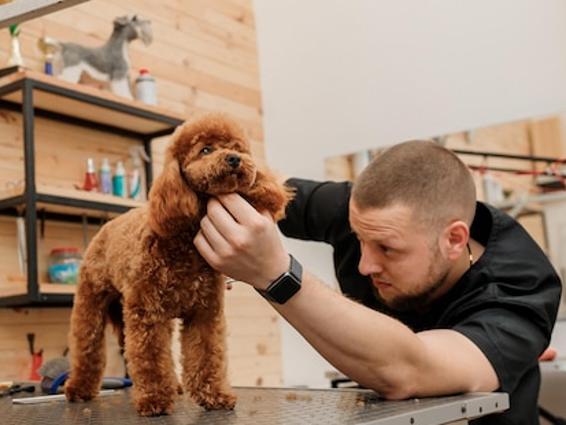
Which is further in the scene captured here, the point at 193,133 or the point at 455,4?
the point at 455,4

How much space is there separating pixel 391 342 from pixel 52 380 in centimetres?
78

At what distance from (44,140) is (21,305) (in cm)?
68

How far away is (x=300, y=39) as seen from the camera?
12.5ft

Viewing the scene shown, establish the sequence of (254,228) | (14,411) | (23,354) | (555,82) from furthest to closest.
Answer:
(555,82) > (23,354) > (14,411) > (254,228)

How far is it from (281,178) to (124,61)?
1.92m

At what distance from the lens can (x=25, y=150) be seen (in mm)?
2337

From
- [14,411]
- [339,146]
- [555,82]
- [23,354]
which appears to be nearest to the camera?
[14,411]

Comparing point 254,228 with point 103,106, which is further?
point 103,106

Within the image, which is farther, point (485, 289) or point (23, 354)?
point (23, 354)

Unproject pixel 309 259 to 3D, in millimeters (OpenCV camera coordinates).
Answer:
(129, 236, 3636)

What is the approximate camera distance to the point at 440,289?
1423 mm

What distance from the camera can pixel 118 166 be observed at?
9.21ft

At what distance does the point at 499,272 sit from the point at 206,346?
584 millimetres

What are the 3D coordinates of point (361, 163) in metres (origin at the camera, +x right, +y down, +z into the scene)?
(0.37, -0.23, 3.50)

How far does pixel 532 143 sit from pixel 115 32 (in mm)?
1711

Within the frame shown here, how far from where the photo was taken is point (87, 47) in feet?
9.11

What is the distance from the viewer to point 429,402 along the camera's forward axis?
3.41 feet

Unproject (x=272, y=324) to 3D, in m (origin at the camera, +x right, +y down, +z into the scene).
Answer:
(-0.06, 0.57, 3.69)

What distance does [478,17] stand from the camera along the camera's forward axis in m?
3.23

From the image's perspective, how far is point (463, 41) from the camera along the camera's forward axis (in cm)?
326

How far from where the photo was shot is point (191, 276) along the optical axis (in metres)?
1.04

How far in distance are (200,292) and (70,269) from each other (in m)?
1.54
